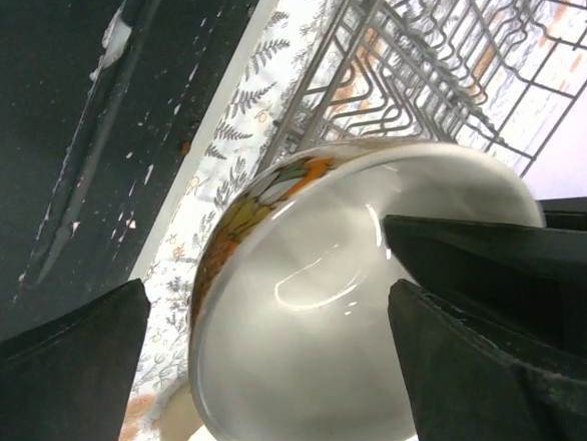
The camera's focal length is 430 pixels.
* **the patterned bowl seen at (298, 390) depth value:** 16.4 cm
* **TCP lateral offset to the patterned bowl seen at (298, 390):** right 1.2 cm
